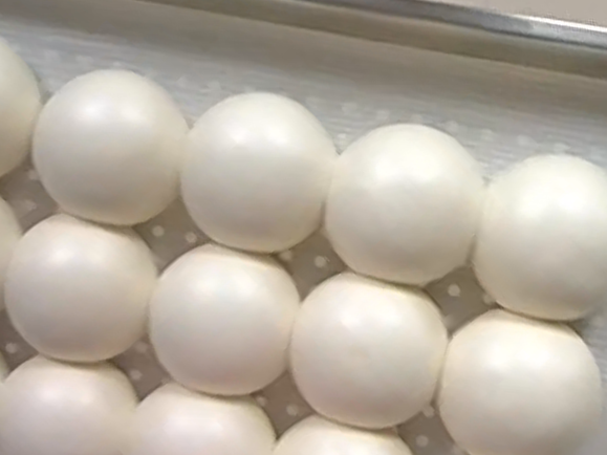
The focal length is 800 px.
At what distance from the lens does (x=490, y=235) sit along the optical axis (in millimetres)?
493

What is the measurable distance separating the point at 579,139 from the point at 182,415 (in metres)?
0.321

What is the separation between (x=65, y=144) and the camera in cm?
52.7

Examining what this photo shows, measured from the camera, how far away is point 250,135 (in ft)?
1.632

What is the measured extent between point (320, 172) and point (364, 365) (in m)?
0.124

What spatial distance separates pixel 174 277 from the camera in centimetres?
53.4

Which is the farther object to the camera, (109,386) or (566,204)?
(109,386)

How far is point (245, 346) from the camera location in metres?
0.534

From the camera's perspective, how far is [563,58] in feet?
1.644

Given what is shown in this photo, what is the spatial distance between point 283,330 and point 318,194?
9.8cm

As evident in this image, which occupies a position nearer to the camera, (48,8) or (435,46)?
(435,46)

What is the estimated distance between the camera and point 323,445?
20.46 inches

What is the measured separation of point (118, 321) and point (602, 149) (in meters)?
0.342

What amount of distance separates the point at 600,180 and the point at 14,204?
1.309ft

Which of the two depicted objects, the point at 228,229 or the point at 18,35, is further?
the point at 18,35

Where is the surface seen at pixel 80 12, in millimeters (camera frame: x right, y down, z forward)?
(-155, -150, 563)

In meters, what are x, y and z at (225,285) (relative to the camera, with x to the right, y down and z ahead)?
(-0.052, 0.039, 0.530)

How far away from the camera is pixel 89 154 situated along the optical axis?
516 mm

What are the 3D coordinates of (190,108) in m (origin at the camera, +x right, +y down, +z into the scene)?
(-0.078, -0.082, 0.552)

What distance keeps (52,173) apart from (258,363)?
18.8 centimetres

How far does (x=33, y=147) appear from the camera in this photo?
54.2cm
